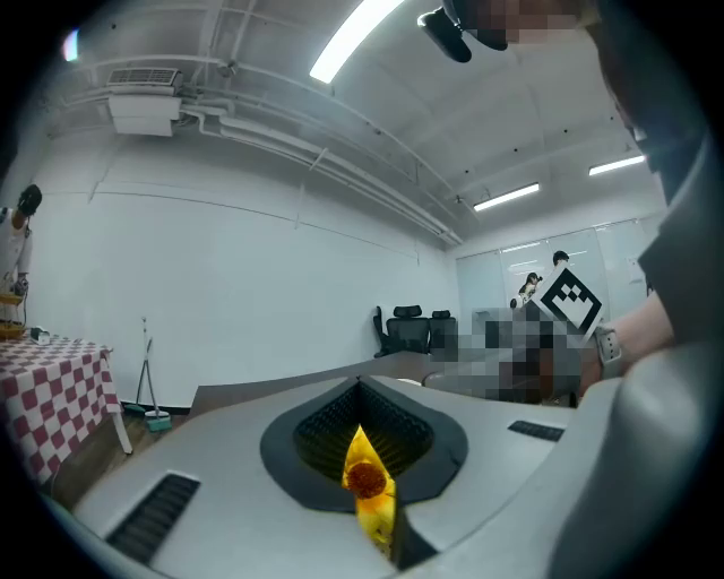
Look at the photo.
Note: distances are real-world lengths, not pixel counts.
how far between point (210, 305) and point (212, 359)
Reply in plain English. Just about 1.6 feet.
Give me the range from the camera to point (466, 234). Reply in plain English. The depth is 11.9 feet.
Please verify whether the lens is less than 19 feet from point (447, 277). Write 1 for yes and 0 for no. 1
i need the depth for point (386, 138)
Reply in plain English. It's about 7.0 feet away.
Is the gap between the camera and point (224, 350) smaller than 8 feet? Write 1 for yes and 0 for no. 1
Distance from point (224, 350) to point (347, 371)? Reply in plain English. 4.3 feet
